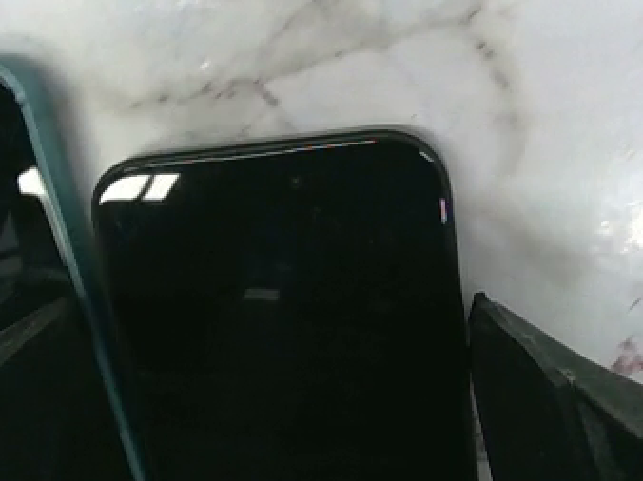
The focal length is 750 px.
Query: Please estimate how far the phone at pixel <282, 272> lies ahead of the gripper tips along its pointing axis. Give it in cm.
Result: 0.7 cm
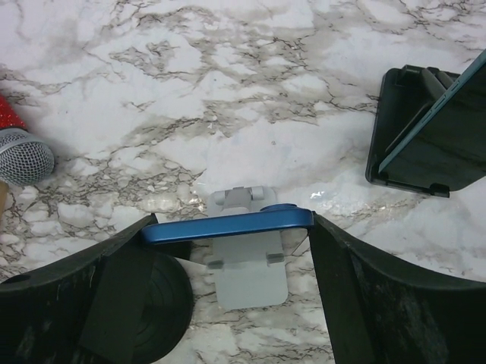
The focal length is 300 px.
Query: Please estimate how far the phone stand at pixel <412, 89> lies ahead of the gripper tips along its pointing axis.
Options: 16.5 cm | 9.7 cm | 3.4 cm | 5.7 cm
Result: 16.5 cm
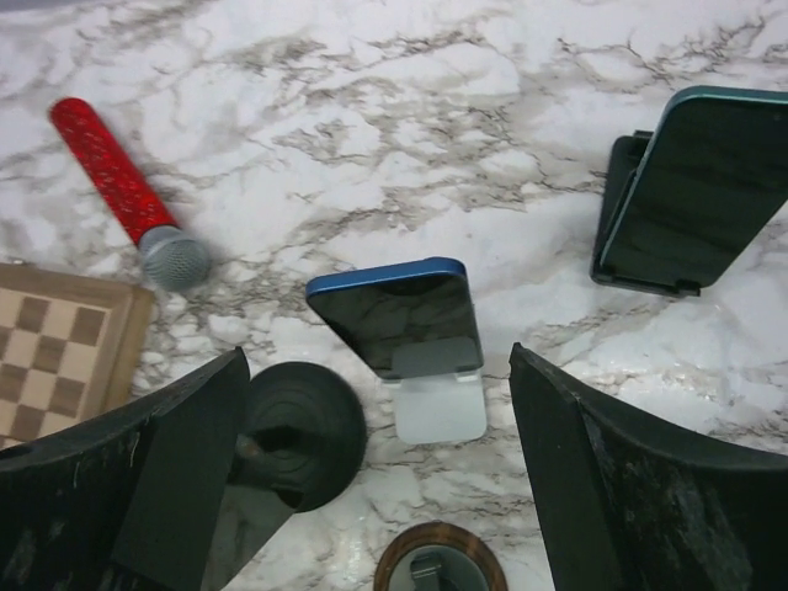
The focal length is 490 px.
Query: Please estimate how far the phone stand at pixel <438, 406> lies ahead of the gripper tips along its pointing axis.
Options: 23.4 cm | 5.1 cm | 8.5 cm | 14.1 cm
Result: 8.5 cm
